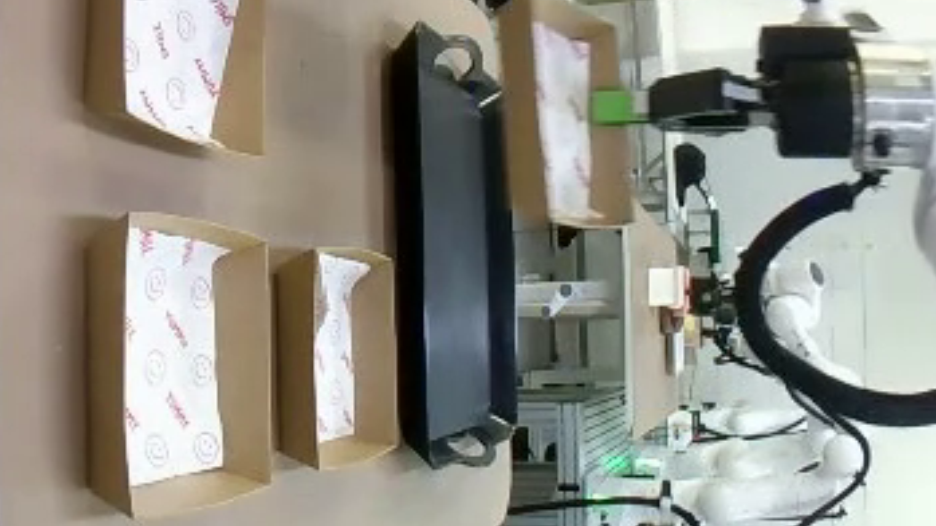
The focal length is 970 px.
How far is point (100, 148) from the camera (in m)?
0.459
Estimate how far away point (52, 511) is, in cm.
42.4
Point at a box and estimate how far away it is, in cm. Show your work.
Location: (240, 272)
Edges: (178, 218), (182, 510)
Span in the image = sqrt((182 - 178)^2 + (510 - 218)^2) = 292 px
Real span: about 15.7 cm
Distance = focal length * real span / span in the image = 970 * 15.7 / 292 = 52.2 cm
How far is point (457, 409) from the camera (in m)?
0.939
